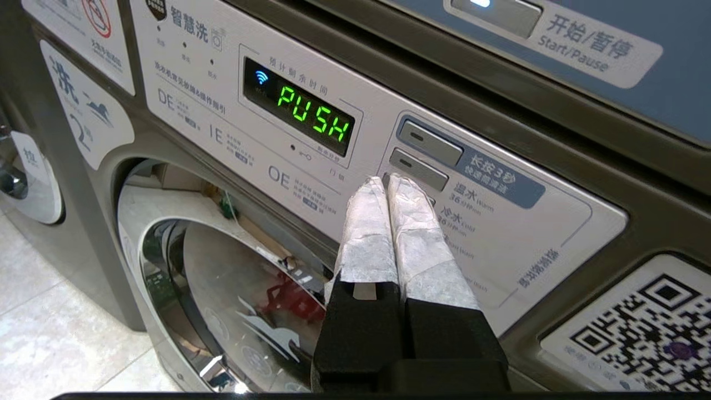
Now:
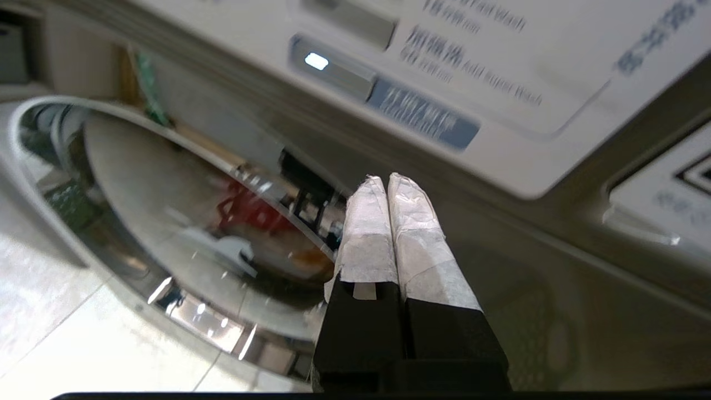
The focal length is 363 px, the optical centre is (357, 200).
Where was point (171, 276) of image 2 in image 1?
[222, 354]
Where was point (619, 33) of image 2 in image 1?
[515, 268]
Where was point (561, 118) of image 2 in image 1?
[496, 300]
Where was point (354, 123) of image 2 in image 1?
hidden
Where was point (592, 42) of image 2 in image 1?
[504, 269]
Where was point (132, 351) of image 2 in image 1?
out of view
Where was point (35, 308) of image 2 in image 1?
[90, 364]
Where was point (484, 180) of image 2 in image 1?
hidden
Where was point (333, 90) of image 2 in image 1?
hidden
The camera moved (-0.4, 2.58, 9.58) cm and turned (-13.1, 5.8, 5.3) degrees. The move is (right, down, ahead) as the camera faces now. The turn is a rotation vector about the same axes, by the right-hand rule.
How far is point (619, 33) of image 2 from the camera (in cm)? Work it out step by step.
Match in image 1: (515, 268)
Lens distortion: small
With the camera's turn undone = (515, 268) rotated by (13.1, -5.8, -5.3) degrees = (473, 171)
Parallax in x = 473 − 619 = -146 px
Pixels from centre = 473 − 357 = 116 px
Depth = (focal length × move right − pixels from centre × move ahead) / parallax = (363 × (-0.4) − 116 × 9.58) / (-146) = (-145.2 − 1111.28) / (-146) = -1256.48 / (-146) = 8.6 cm
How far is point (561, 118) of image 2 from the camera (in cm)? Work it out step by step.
Match in image 1: (496, 300)
Lens distortion: small
With the camera's turn undone = (496, 300) rotated by (13.1, -5.8, -5.3) degrees = (456, 202)
Parallax in x = 456 − 561 = -105 px
Pixels from centre = 456 − 357 = 99 px
Depth = (focal length × move right − pixels from centre × move ahead) / parallax = (363 × (-0.4) − 99 × 9.58) / (-105) = (-145.2 − 948.42) / (-105) = -1093.62 / (-105) = 10.4 cm
